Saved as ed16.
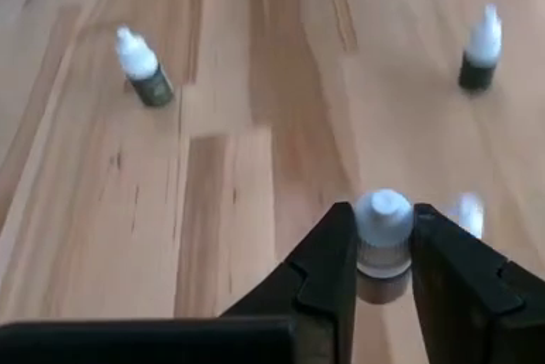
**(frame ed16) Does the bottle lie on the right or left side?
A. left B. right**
A.

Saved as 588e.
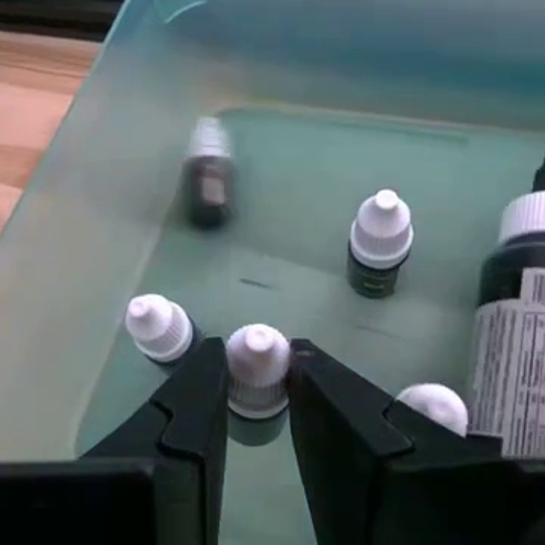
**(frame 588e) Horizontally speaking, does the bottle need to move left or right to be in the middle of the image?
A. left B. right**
A.

